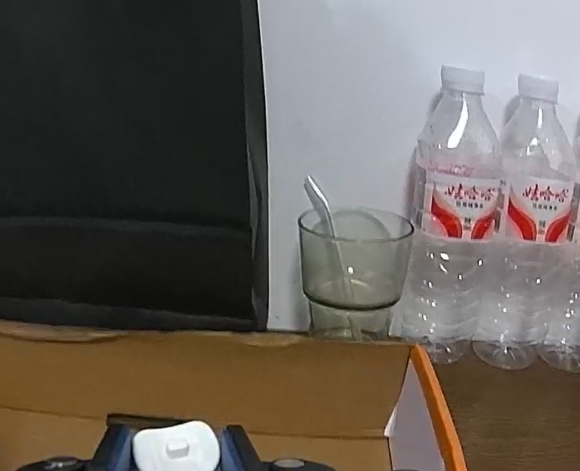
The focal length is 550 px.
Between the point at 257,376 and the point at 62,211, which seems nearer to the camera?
the point at 257,376

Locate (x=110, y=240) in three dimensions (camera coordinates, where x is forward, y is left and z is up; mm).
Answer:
(341, 116, -2)

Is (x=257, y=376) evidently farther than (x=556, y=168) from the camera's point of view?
No

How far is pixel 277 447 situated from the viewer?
31.5 cm

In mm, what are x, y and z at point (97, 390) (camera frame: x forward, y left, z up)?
(319, 121, -97)

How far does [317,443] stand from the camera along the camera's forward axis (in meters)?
0.320

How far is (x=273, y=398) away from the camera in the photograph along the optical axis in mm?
316

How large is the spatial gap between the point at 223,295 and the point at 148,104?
0.419 ft

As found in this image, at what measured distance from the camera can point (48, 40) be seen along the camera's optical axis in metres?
0.309

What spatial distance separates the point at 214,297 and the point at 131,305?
61mm

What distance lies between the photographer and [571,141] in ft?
1.299

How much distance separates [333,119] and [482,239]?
14.5 centimetres

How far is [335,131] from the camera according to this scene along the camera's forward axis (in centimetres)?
42.4

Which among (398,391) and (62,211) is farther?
(62,211)

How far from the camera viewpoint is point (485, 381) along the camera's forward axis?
0.401 metres

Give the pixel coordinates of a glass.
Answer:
(353, 266)

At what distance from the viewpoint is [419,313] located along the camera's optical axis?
0.409 m

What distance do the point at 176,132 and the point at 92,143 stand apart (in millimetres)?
58
